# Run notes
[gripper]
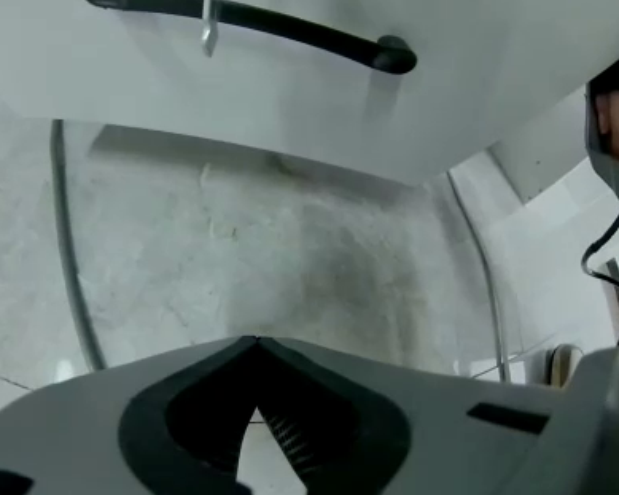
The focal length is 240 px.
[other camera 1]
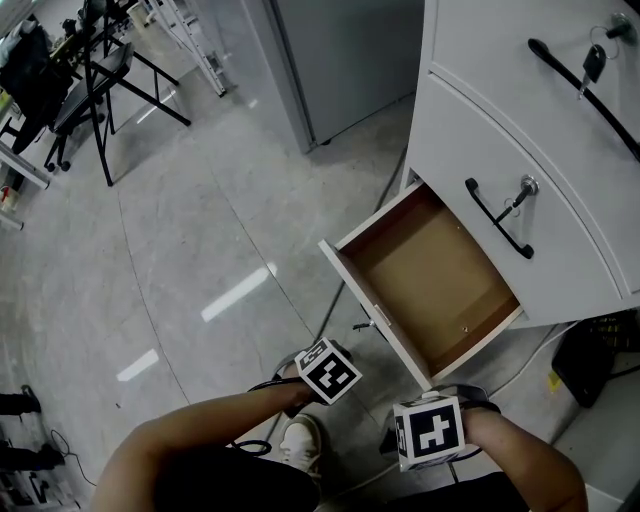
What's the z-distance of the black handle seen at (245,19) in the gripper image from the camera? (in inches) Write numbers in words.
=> two inches
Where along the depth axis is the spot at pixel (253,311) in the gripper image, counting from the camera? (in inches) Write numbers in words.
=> six inches
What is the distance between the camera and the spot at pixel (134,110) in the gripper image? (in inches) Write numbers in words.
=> four inches
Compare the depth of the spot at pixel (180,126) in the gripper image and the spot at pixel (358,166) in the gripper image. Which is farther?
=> the spot at pixel (358,166) in the gripper image
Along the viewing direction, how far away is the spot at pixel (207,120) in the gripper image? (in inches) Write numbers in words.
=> five inches
